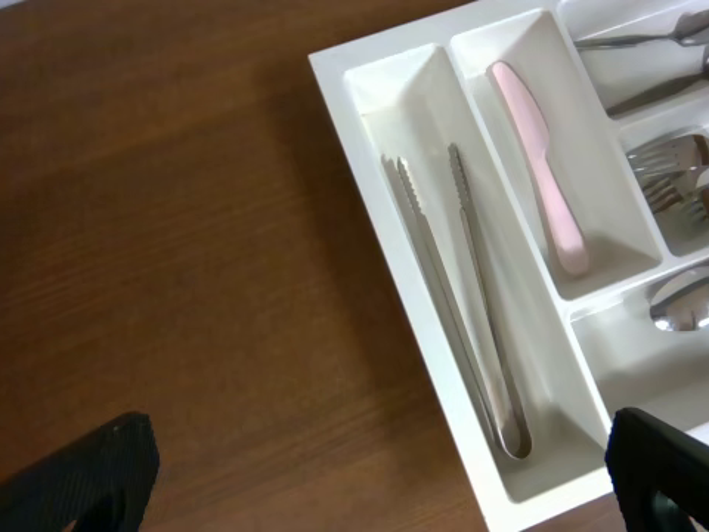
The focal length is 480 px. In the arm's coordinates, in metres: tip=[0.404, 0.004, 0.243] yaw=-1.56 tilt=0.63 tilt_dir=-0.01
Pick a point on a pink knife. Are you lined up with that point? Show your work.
Pink knife: pixel (520, 102)
Going straight down, the gripper lands at: (378, 373)
Offset right in the image: about 0.108 m
Offset up in the image: about 0.207 m
Image right, in the arm's axes = (cos(yaw), sin(yaw)) = (cos(-1.56), sin(-1.56)) = (0.011, -1.000)
Image up, in the arm's axes = (-sin(yaw), cos(yaw)) = (1.000, 0.011)
Move = offset right * image right + offset up * image up = 0.108 * (0.011, -1.000) + 0.207 * (1.000, 0.011) = (0.208, -0.106) m
New position = tip + move = (0.404, 0.004) + (0.208, -0.106) = (0.612, -0.102) m
Distance to move = sqrt(0.208^2 + (-0.106)^2) = 0.233 m
Lined up (within 0.02 m)? 0.233 >= 0.02, so no
